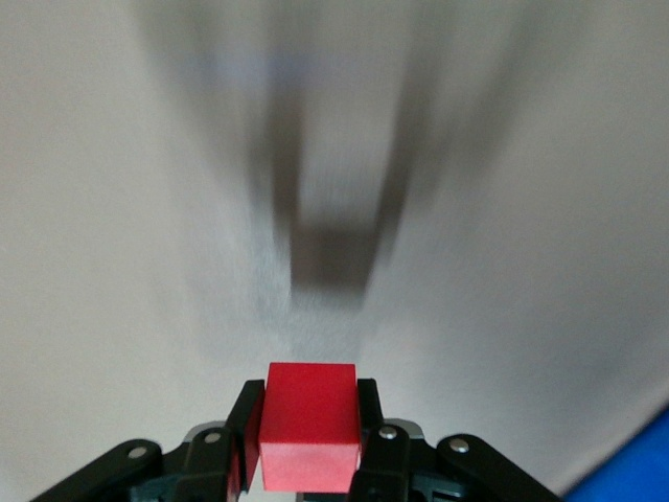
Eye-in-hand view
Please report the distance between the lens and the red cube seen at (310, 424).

Somewhere near 0.136 metres.

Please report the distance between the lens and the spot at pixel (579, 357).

Somewhere near 0.228 metres.

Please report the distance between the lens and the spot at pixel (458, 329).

Somewhere near 0.215 metres.

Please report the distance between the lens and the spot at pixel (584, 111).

Somewhere near 0.145 metres.

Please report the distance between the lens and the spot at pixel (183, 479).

Somewhere near 0.091 metres.

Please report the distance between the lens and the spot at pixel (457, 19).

Somewhere near 0.127 metres.

